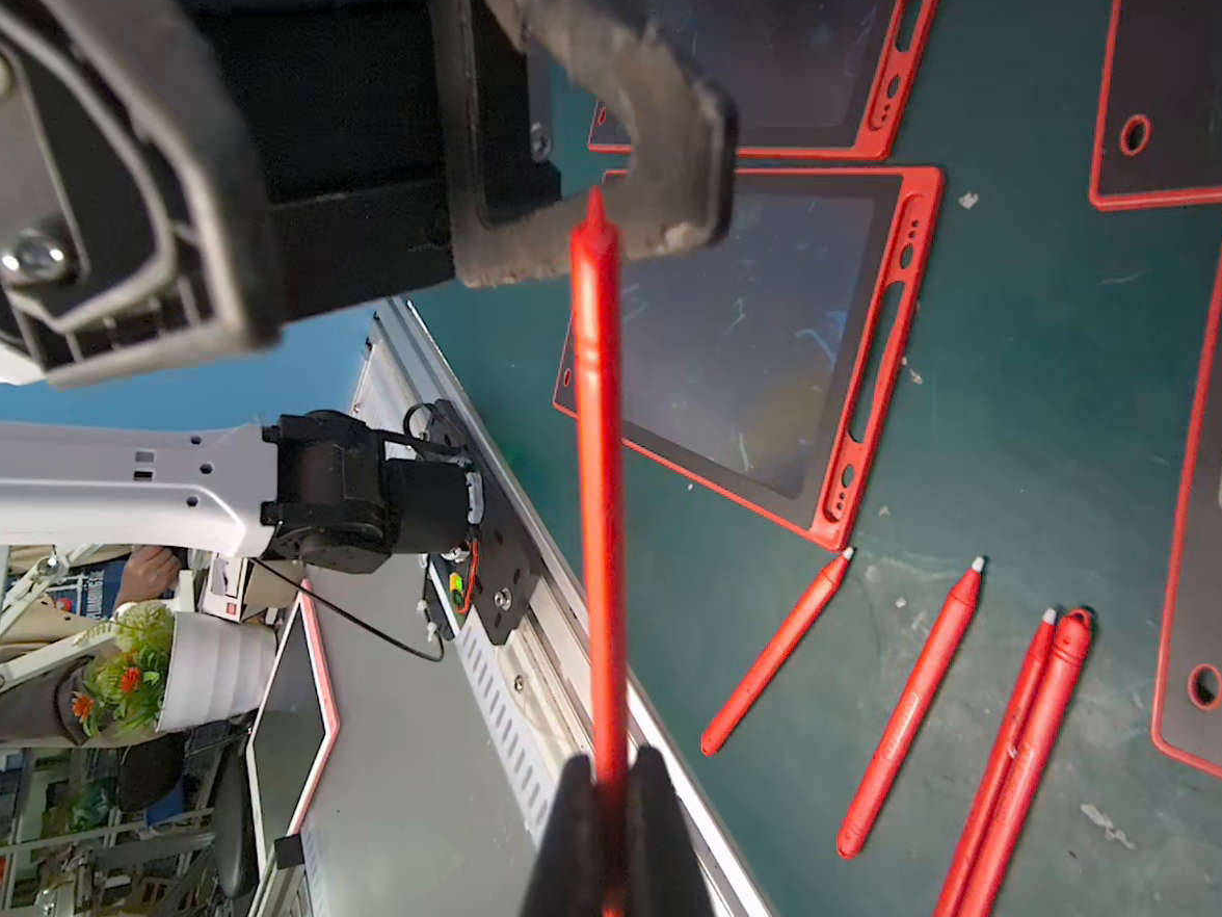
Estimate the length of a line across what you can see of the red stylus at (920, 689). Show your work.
Real size: about 11.9 cm
Endpoints: (842, 856), (982, 558)
Size in pixels = sqrt((982 - 842)^2 + (856 - 558)^2) = 329 px
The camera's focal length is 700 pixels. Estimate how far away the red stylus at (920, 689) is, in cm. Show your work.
Distance = focal length * real size / size in pixels = 700 * 11.9 / 329 = 25.3 cm
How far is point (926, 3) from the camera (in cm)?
27.8
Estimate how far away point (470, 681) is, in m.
0.497
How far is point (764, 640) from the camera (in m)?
0.307
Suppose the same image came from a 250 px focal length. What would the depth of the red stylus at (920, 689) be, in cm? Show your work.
Distance = focal length * real size / size in pixels = 250 * 11.9 / 329 = 9.0 cm
